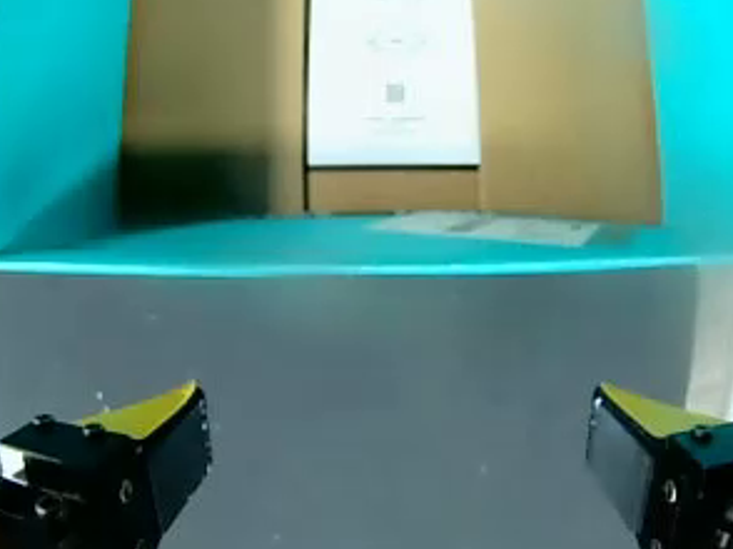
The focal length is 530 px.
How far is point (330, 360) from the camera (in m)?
0.35
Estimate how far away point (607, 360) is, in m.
0.35
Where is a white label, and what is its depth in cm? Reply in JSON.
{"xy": [390, 58], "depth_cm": 34.7}
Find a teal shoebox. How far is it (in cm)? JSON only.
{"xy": [56, 23], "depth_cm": 24.8}
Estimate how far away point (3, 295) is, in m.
0.35
